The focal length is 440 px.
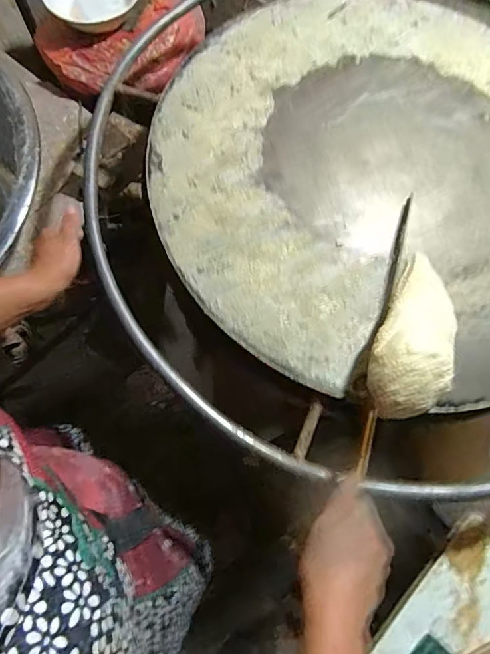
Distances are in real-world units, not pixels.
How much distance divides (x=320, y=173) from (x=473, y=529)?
20.16 inches

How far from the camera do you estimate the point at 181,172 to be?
0.558 m

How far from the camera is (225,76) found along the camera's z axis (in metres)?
0.603

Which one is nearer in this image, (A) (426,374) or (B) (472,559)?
(A) (426,374)

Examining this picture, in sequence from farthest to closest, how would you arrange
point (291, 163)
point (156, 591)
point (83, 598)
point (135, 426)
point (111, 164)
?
point (135, 426) → point (111, 164) → point (291, 163) → point (156, 591) → point (83, 598)

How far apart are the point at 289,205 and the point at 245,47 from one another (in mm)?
268

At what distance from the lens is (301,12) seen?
2.113 ft

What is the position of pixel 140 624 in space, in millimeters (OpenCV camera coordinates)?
(-101, 278, 441)

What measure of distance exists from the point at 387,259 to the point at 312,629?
0.381 meters

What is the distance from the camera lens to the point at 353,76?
24.57 inches

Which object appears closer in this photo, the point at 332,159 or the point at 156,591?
the point at 156,591

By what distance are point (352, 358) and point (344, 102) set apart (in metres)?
0.360

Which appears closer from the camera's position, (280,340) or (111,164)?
(280,340)

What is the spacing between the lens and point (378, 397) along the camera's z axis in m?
0.474

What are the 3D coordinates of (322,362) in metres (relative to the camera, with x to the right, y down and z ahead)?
(0.086, 0.037, 0.520)

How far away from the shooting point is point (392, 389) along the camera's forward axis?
464 mm

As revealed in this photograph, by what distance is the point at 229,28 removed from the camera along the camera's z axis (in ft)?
2.039

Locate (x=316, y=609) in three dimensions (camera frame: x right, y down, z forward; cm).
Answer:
(5.6, 22.6, 39.0)

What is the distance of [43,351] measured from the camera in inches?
51.81

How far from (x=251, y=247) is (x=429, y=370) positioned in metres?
0.237

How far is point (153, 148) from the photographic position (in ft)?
1.836

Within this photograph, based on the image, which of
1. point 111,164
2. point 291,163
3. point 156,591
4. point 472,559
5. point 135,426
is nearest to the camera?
point 156,591

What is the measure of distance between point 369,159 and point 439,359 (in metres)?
0.284
